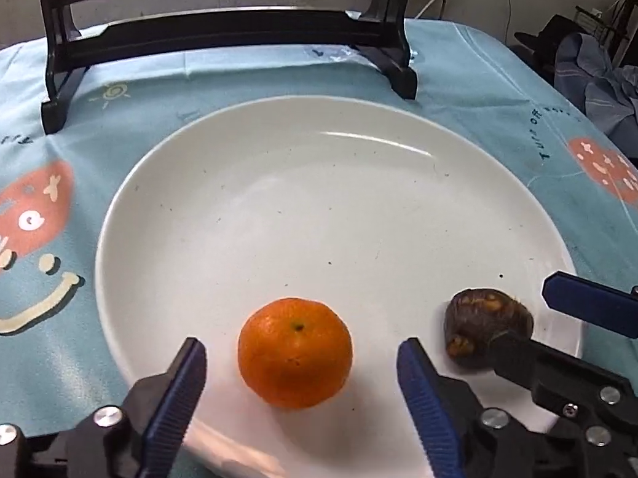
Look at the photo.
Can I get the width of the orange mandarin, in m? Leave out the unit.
0.044
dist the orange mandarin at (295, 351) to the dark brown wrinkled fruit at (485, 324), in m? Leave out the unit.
0.089
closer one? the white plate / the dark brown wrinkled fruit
dark brown wrinkled fruit
